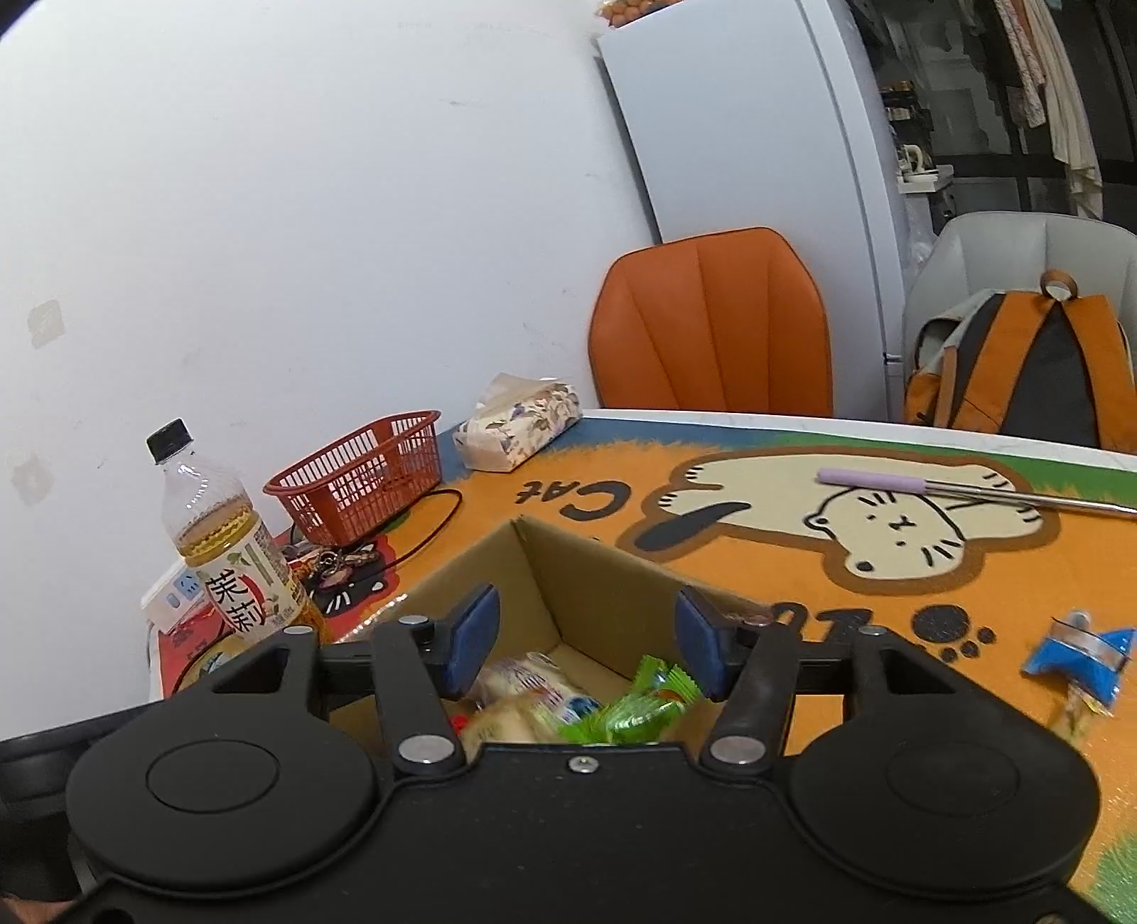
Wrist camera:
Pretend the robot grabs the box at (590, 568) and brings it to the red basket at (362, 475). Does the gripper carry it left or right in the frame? left
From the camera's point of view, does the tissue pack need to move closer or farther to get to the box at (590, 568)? closer
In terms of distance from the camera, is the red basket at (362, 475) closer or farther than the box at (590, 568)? farther
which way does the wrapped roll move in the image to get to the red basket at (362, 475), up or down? up
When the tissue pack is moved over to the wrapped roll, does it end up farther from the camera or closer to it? closer
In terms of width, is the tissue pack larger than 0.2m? no
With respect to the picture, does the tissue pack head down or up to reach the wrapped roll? down
